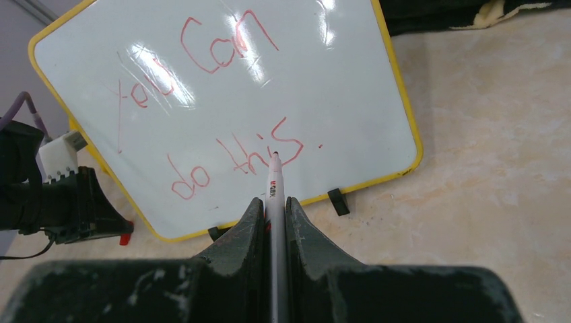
The camera sees the spot at 501,105 at a depth of 31.2 centimetres.
In this image, the depth of the spot at 142,192 is roughly 36.5 centimetres.
Of the spot at 185,106 and the spot at 450,40, the one with the larger depth is the spot at 450,40.
Measured point to point, the spot at 142,192 and the spot at 185,106 are 13.6 centimetres apart.
In the comparison between the spot at 547,19 and the spot at 42,25, the closer to the camera is the spot at 547,19.
Judging by eye, the spot at 112,87 is 30.9 centimetres from the camera.
distance from the spot at 112,87 to the spot at 450,40 is roughly 41.3 centimetres
The vector from the spot at 42,25 to the spot at 547,19 has a length of 104.2 centimetres.
